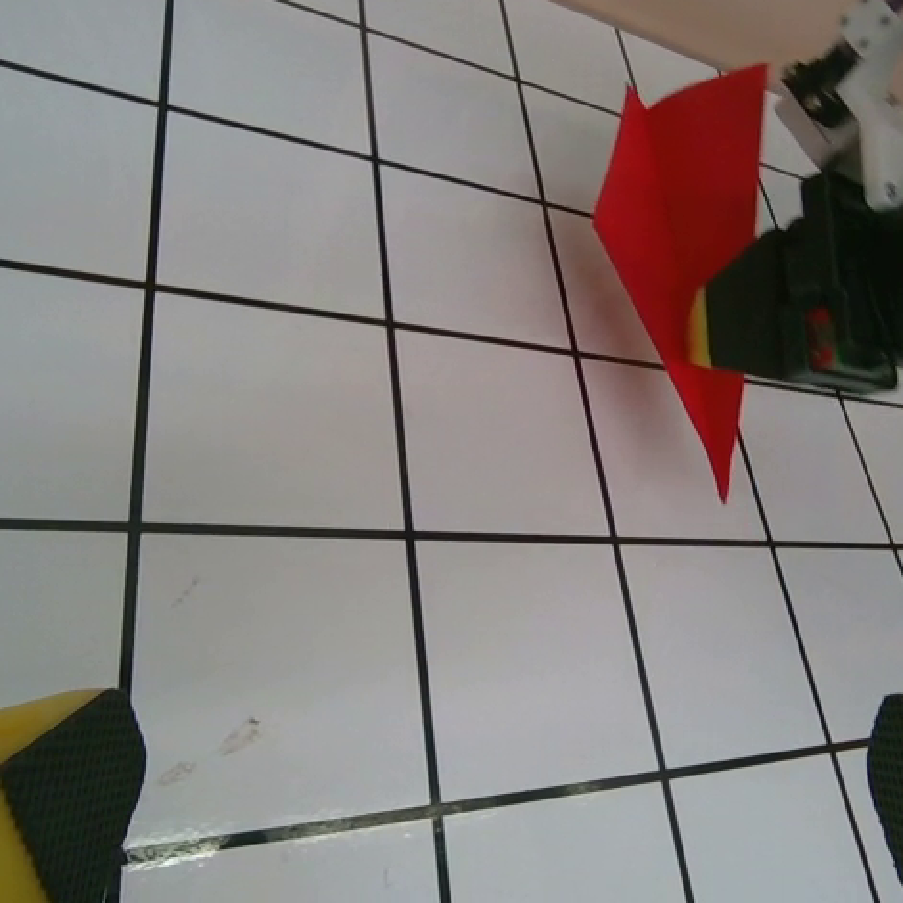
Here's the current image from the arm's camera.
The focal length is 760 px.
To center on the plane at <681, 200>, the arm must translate right.
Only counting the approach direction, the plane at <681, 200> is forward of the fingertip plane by 30.0 cm.
